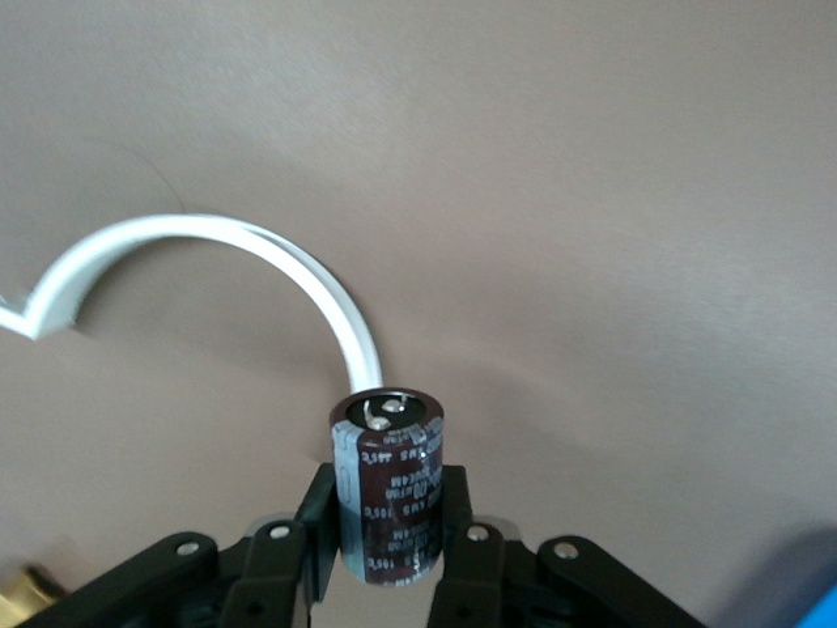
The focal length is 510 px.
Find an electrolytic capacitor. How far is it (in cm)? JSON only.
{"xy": [390, 482], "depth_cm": 12.5}
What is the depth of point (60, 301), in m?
0.225
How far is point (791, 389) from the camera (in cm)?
23.5
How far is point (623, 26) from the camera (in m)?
0.203
